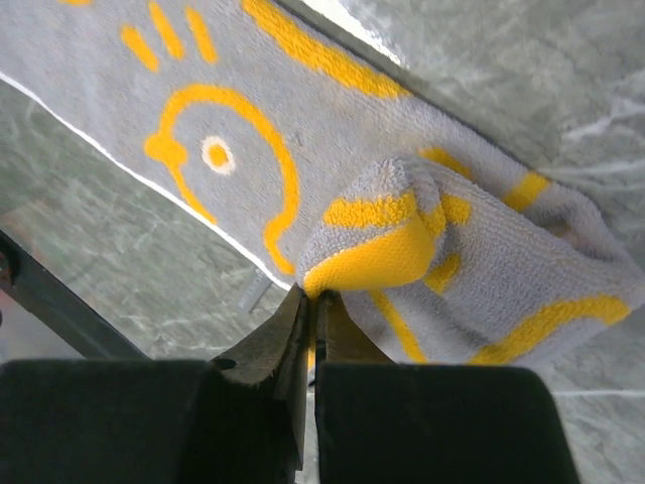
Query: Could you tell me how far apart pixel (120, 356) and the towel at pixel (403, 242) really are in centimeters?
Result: 39.5 cm
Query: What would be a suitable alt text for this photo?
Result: A black gripper pinches a grey towel with yellow patterns on a grey marbled surface.
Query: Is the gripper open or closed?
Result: The gripper is closed, with its jaws pinched together.
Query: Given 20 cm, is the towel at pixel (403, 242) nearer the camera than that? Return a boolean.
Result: True
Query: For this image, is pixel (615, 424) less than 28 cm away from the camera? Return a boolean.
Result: True
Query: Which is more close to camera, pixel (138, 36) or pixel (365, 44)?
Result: Pixel (365, 44)
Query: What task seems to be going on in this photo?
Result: A gripper seems to be folding or moving a towel on a marbled surface.
